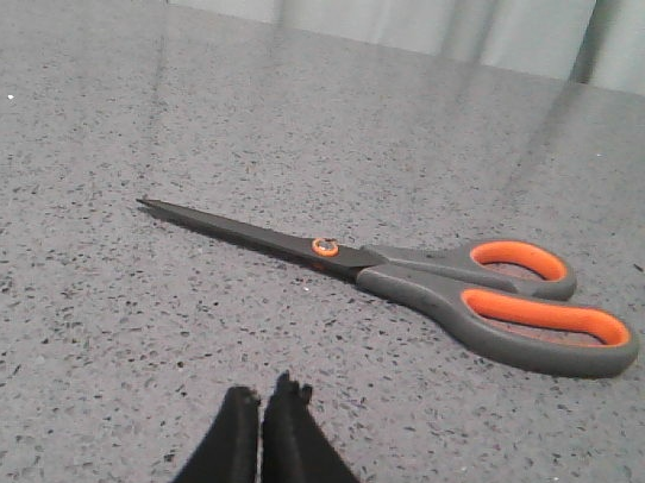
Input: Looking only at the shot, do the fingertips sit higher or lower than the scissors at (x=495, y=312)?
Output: lower
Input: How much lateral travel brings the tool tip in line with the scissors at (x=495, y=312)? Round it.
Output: right by 4 in
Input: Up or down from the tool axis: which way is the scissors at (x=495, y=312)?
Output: down
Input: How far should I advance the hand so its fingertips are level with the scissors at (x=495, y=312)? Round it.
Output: approximately 4 in
